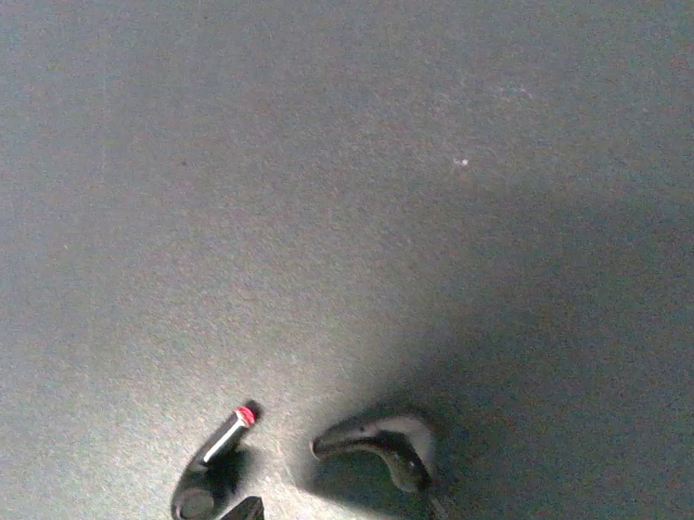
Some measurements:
Q: Tell me how far into the scene the spot at pixel (192,314) sits, measured from the camera. Report lengths in m.
A: 0.132
Q: Distance between the spot at pixel (192,314) and the spot at pixel (280,259) please
Report lengths in m.
A: 0.031
Q: Could you tell me how far apart the spot at pixel (410,190) and the spot at pixel (155,59) really are? Report lengths in m.
A: 0.088
Q: Need the farther of the spot at pixel (155,59) and the spot at pixel (410,190) from the camera.
A: spot at pixel (155,59)
Q: Please tell me the depth of the spot at pixel (280,259) as seen from the camera. Report lengths in m.
A: 0.125
Q: I need to know: is the spot at pixel (537,184) over 0.2 m from the camera? Write 1 for yes and 0 for no.
A: 0
